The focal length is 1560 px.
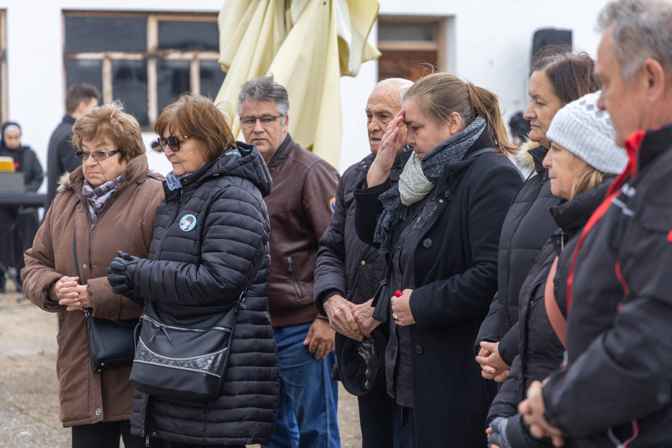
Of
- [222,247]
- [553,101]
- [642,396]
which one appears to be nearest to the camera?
[642,396]

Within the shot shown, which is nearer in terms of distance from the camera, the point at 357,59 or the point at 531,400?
the point at 531,400

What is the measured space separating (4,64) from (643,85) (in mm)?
19046

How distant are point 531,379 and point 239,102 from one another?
4.31m

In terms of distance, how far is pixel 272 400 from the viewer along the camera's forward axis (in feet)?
19.5

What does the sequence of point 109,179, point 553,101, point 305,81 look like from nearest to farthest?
1. point 553,101
2. point 109,179
3. point 305,81

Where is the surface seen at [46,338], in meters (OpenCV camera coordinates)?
(-2.74, 1.09, 14.70)

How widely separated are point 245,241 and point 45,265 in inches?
57.3

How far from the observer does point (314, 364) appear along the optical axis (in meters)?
7.34

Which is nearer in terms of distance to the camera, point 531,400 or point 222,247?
point 531,400

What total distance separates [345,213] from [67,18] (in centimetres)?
1529

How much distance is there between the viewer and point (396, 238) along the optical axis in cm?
576

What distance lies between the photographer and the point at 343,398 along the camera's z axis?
10.9m

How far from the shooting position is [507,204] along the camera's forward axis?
17.4 feet

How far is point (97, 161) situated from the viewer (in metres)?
6.63

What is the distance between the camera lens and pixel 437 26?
23141mm

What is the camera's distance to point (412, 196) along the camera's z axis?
5602mm

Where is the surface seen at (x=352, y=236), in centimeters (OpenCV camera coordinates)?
(7, 5, 651)

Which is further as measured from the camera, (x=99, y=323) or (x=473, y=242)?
(x=99, y=323)

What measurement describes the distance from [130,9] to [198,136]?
1576 centimetres

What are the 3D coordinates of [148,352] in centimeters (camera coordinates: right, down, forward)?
(-68, 47, 569)

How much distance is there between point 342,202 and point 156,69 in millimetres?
15567

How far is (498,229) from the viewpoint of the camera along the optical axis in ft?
17.1
